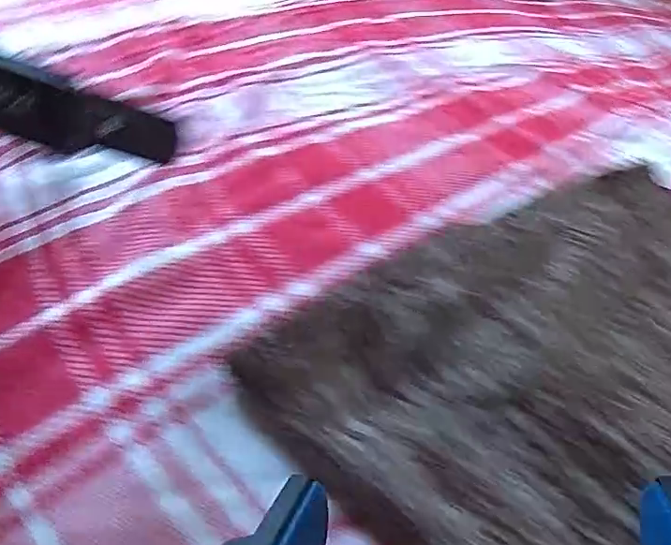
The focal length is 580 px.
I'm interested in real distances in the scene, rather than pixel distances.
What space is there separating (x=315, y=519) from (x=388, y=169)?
0.689ft

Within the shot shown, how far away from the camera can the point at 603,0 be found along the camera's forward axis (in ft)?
2.641

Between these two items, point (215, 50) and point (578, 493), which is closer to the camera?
point (578, 493)

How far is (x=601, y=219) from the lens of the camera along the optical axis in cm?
25.2

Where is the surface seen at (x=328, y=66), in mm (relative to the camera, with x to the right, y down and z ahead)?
(-10, -138, 372)

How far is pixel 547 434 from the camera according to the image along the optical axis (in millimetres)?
177

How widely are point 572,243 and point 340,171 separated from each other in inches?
4.55

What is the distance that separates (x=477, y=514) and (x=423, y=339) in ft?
0.212

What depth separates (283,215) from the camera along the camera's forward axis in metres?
0.247

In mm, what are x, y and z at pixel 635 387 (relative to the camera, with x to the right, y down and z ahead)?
(114, 43, 195)

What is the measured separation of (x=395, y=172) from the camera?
0.287 m

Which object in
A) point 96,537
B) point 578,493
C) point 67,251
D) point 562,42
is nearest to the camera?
point 96,537

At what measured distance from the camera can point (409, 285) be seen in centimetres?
20.8

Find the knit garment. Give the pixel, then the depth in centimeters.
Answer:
(626, 366), 20.1 centimeters

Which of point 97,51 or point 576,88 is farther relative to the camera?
point 576,88

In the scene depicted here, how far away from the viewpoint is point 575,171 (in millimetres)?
318

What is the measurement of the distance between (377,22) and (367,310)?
0.334 metres

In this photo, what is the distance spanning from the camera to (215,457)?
15.9 centimetres
